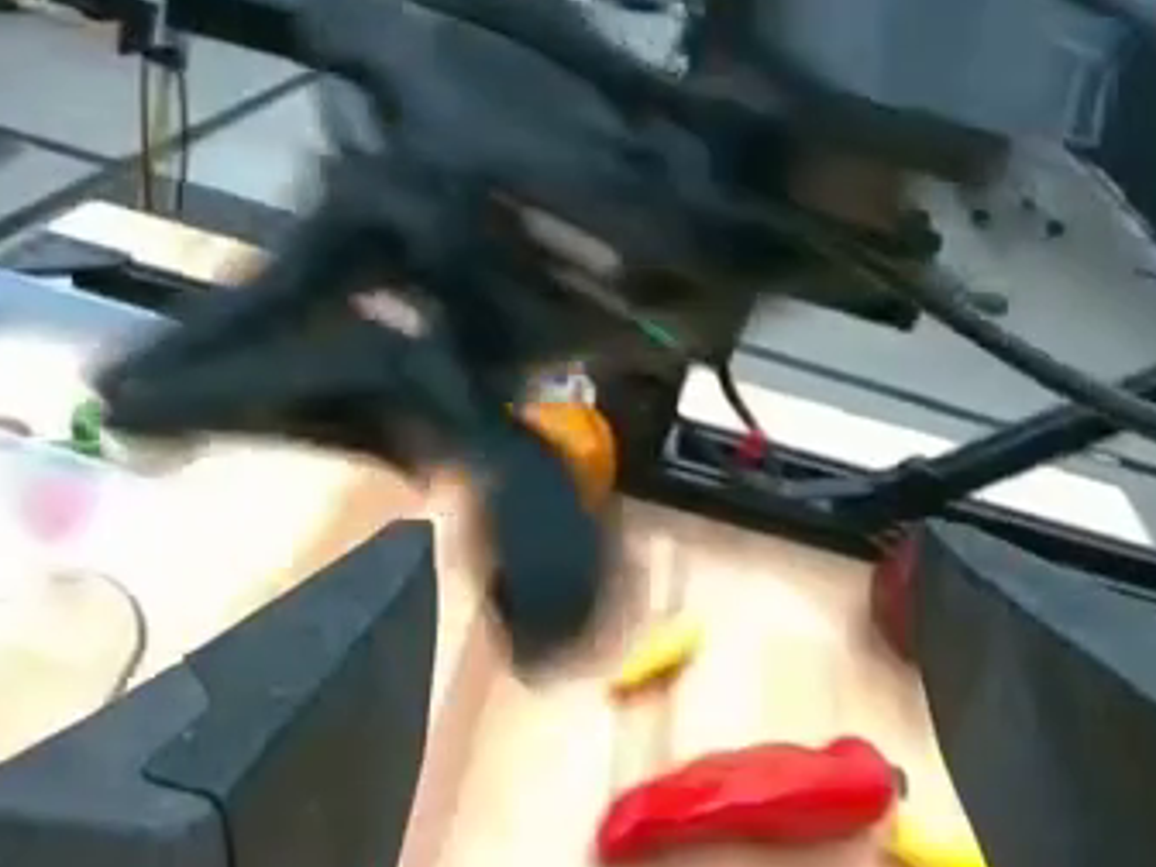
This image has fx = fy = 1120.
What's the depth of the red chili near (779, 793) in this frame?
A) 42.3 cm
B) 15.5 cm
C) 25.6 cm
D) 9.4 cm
A

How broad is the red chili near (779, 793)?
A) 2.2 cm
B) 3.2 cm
B

